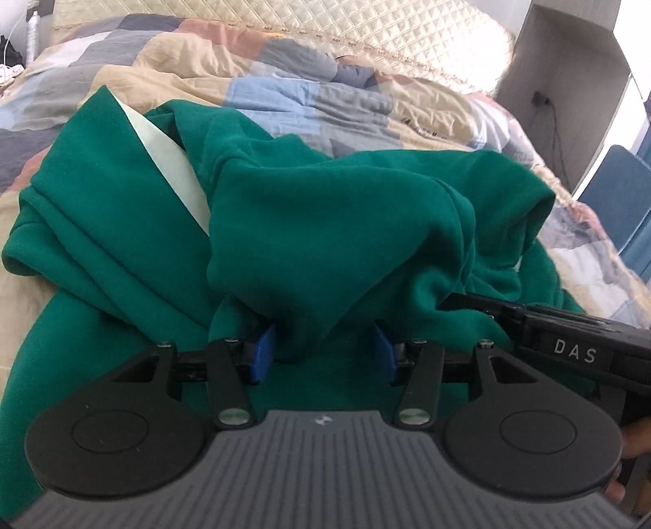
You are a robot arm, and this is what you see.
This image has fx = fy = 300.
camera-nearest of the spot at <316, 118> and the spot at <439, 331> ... spot at <439, 331>
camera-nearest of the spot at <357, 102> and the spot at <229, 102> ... spot at <229, 102>
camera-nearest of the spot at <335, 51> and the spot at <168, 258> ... spot at <168, 258>
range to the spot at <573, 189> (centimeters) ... 110.6
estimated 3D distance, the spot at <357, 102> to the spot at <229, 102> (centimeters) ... 25.7
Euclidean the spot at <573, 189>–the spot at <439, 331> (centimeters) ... 154.7
